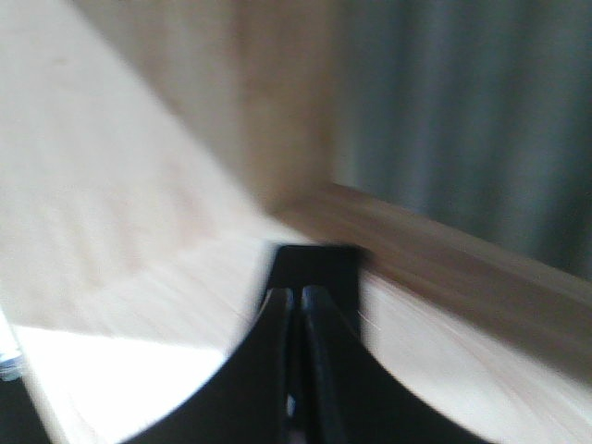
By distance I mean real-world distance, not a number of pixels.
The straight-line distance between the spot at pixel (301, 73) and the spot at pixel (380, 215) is 0.149 metres.
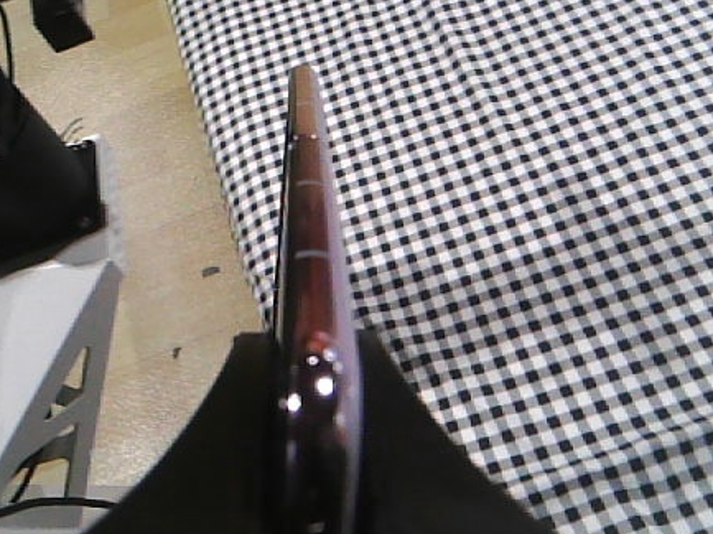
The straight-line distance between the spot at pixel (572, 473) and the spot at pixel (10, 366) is 0.431 metres.
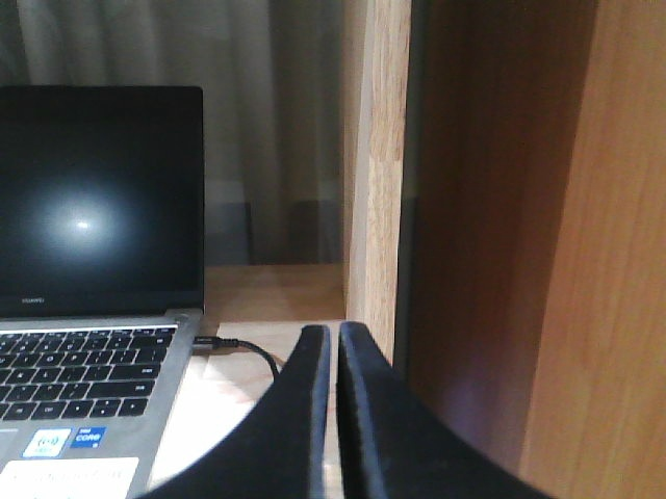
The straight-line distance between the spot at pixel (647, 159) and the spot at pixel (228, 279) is 0.430 metres.
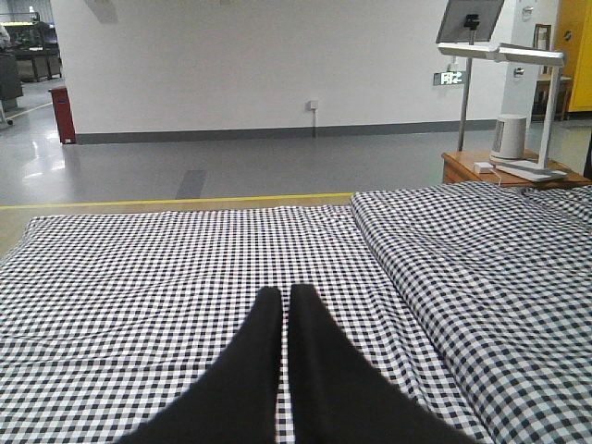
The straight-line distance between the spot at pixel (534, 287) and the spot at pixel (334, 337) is 0.910 metres.
